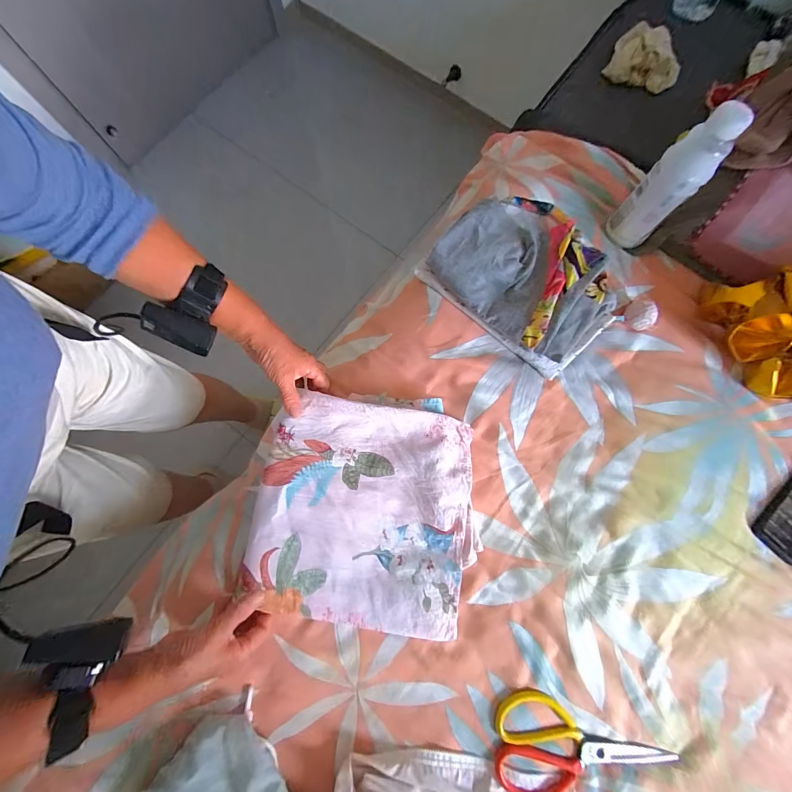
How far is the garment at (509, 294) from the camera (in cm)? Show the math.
Edge pixels: (458, 217), (601, 333)
Actual size: about 26.8 cm
Size in pixels = sqrt((601 - 458)^2 + (333 - 217)^2) = 184 px
Focal length: about 350 px
Distance from the camera = focal length * actual size / size in pixels = 350 * 26.8 / 184 = 51.0 cm
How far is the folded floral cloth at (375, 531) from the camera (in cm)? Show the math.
Edge pixels: (365, 396), (364, 629)
Actual size: about 30.8 cm
Size in pixels = sqrt((365 - 364)^2 + (629 - 396)^2) = 233 px
Distance from the camera = focal length * actual size / size in pixels = 350 * 30.8 / 233 = 46.3 cm
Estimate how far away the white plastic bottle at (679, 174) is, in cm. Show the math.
Edge pixels: (612, 241), (747, 106)
Actual size: about 26.5 cm
Size in pixels = sqrt((747 - 612)^2 + (241 - 106)^2) = 191 px
Distance from the camera = focal length * actual size / size in pixels = 350 * 26.5 / 191 = 48.6 cm
